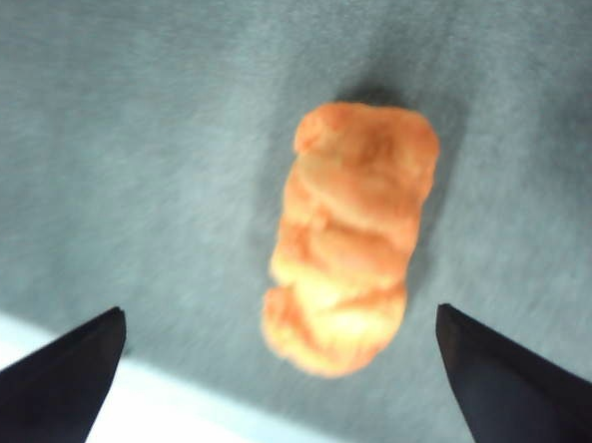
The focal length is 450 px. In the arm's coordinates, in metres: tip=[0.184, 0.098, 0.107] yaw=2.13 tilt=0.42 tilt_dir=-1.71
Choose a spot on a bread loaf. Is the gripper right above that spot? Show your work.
Bread loaf: at (351, 235)
Where the gripper would land: (323, 278)
Offset right in the image: about 0.011 m
Offset up in the image: about 0.017 m
Image right, in the arm's axes = (cos(yaw), sin(yaw)) = (cos(2.13), sin(2.13)) = (-0.531, 0.848)
Image up, in the arm's axes = (-sin(yaw), cos(yaw)) = (-0.848, -0.531)
Move = offset right * image right + offset up * image up = 0.011 * (-0.531, 0.848) + 0.017 * (-0.848, -0.531) = (-0.020, 0.000) m
New position = tip + move = (0.184, 0.098) + (-0.020, 0.000) = (0.164, 0.098) m
Distance to move = sqrt((-0.020)^2 + 0.000^2) = 0.02000 m
Lined up (within 0.02 m)? 0.02000 >= 0.02, so no
